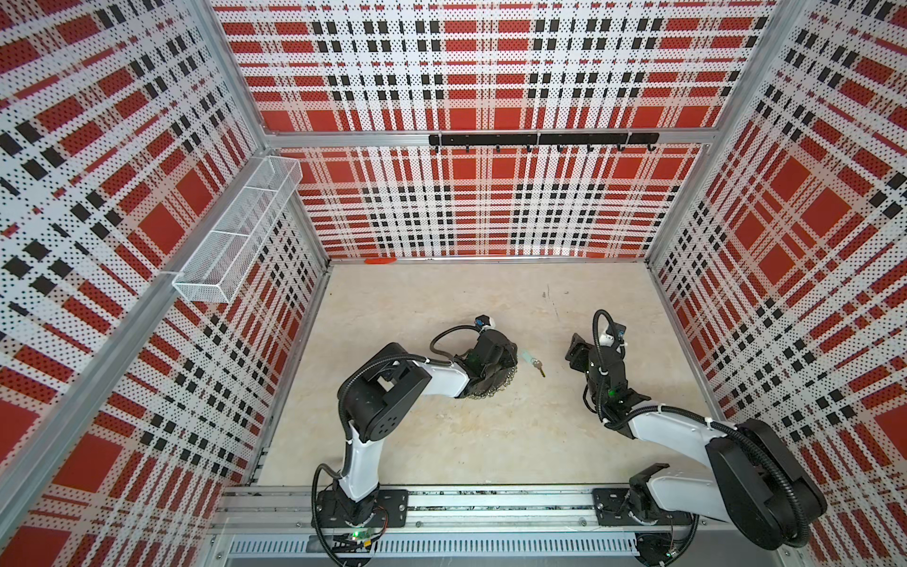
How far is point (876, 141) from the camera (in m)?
0.575
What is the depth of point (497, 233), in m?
1.238
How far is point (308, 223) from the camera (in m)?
1.138
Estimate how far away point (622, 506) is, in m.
0.742
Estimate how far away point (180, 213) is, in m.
0.677
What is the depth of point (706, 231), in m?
0.997
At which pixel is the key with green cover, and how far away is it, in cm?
(536, 363), 97.9 cm
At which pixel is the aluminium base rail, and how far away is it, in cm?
(449, 526), 73.3 cm
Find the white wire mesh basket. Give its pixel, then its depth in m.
(210, 272), 0.700 m
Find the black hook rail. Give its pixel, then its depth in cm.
(620, 139), 89.8 cm
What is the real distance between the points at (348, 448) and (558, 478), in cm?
49.1
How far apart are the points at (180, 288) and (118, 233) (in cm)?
11.9
